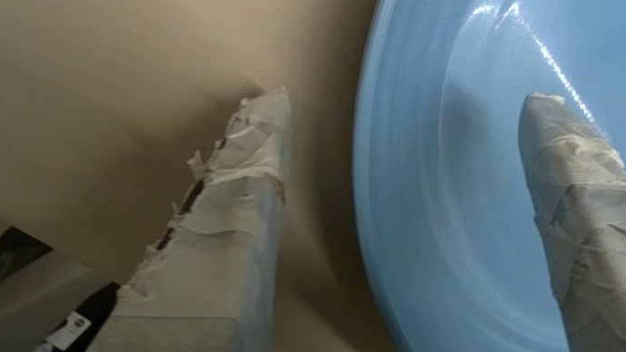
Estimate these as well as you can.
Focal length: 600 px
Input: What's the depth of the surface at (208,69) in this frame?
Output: Close to 127 mm.
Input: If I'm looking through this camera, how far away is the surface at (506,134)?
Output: Around 150 mm.
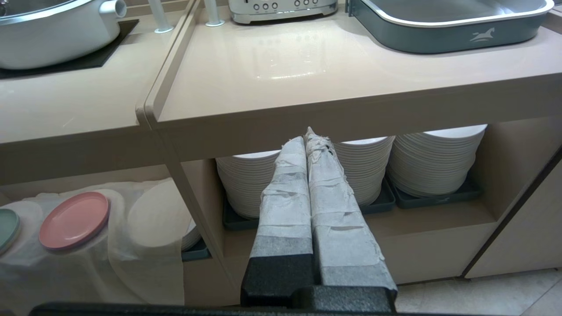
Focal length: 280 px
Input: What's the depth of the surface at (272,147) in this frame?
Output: Close to 526 mm.
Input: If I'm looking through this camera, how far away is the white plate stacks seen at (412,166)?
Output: Around 806 mm.
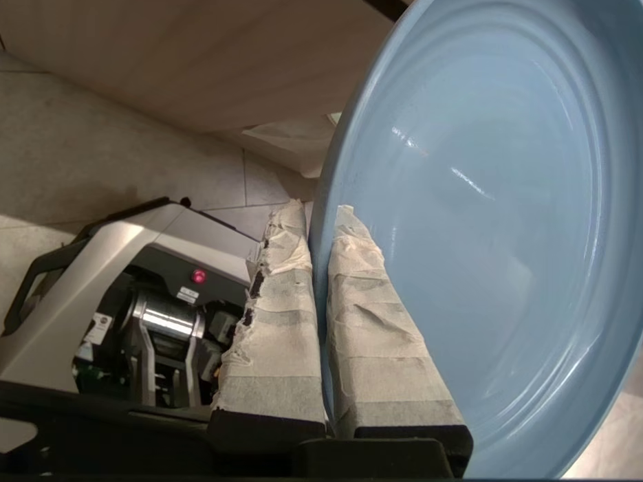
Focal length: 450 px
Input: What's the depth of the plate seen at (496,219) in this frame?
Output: Close to 187 mm.
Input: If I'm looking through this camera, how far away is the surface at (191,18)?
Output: Around 383 mm.
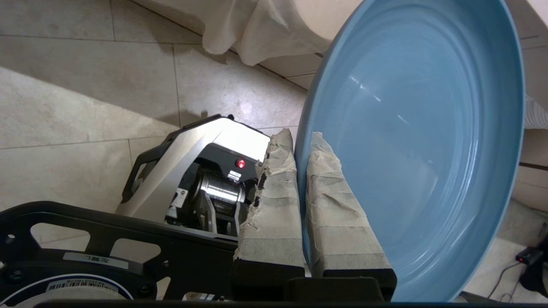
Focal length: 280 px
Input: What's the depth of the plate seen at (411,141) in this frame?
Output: Close to 183 mm.
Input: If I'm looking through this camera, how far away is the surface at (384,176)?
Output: Around 180 mm.
